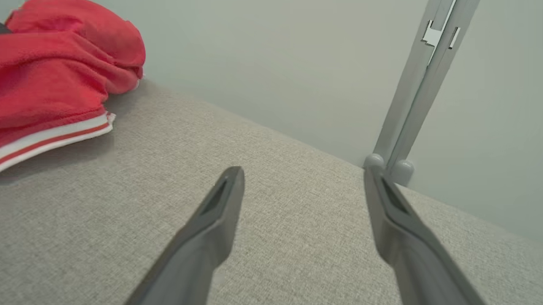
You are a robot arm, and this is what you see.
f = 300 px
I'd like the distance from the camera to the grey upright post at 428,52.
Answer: 47.4 centimetres
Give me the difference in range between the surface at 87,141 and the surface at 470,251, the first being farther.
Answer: 3.7 centimetres
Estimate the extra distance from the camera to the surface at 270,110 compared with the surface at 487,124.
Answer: 20.6 centimetres
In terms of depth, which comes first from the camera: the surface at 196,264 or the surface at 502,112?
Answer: The surface at 196,264
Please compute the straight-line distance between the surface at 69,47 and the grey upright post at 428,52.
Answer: 48.2 centimetres
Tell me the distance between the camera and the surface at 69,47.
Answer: 22.3 centimetres
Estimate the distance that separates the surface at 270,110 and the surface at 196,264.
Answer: 62.1 centimetres
